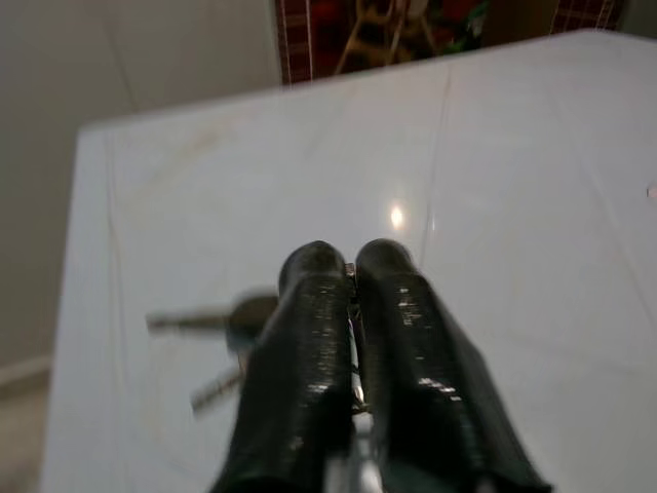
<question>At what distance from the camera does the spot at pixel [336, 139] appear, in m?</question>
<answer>0.383 m.</answer>
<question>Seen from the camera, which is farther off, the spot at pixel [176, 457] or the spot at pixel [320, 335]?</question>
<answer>The spot at pixel [176, 457].</answer>
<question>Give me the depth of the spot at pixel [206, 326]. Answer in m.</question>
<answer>0.200 m.</answer>
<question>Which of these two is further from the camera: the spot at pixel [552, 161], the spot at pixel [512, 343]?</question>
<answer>The spot at pixel [552, 161].</answer>
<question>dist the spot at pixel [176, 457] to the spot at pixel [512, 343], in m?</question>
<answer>0.144 m.</answer>
